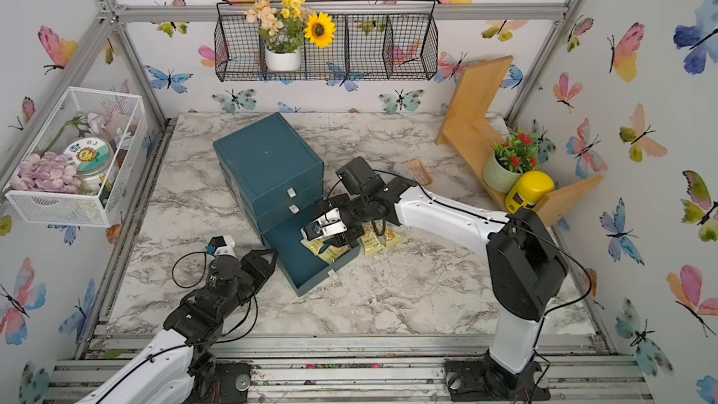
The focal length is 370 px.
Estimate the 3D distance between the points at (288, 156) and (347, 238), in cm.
22.7
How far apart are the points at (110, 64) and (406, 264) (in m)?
0.940
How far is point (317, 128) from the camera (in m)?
1.206
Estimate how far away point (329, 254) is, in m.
0.914
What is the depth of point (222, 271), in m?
0.644
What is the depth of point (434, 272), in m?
0.907
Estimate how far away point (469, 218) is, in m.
0.540
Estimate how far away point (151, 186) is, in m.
1.094
